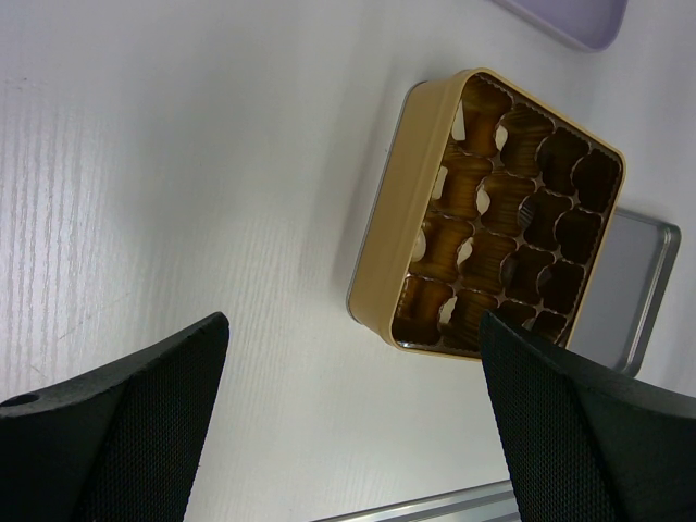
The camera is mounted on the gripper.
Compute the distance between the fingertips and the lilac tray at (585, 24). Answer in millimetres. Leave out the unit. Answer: 356
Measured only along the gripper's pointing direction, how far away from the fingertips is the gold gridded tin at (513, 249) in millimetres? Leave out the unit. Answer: 119
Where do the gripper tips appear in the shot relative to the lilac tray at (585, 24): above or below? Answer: below
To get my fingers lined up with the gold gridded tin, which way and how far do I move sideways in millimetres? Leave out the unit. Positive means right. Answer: 115
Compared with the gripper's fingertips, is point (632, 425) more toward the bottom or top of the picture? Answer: bottom
